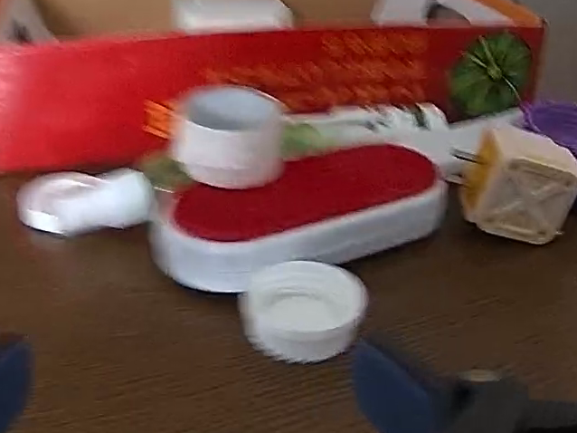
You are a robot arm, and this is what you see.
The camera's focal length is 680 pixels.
(1) If the camera rolled a half turn around its lens axis, which side of the image would the purple ridged jar be on, right or left?
Solution: left
(2) If this photo were rotated 90 degrees clockwise, would the beige wooden cube at column 521, row 184 be above or below the white round cap at column 303, row 306?
Solution: below
(3) In a horizontally flipped copy of this photo, which side of the white tape roll would the beige wooden cube at column 521, row 184 be on: left or right?
Solution: left
(4) Does a push to the right in the image carry the white tape roll away from or toward the purple ridged jar?
Solution: toward
